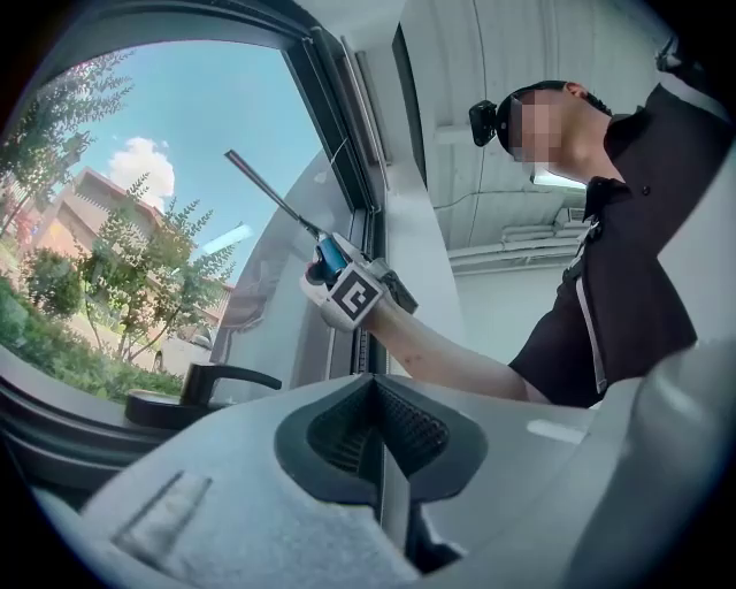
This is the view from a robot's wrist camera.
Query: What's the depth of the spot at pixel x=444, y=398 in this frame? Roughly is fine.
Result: 7 centimeters.
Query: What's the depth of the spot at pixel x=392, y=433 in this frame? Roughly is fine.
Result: 8 centimeters.
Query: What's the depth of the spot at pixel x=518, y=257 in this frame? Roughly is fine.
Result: 172 centimeters.
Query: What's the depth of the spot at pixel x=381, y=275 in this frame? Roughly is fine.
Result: 23 centimeters.
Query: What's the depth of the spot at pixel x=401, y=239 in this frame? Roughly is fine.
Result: 65 centimeters.
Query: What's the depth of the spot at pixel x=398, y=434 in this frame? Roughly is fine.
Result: 8 centimeters.
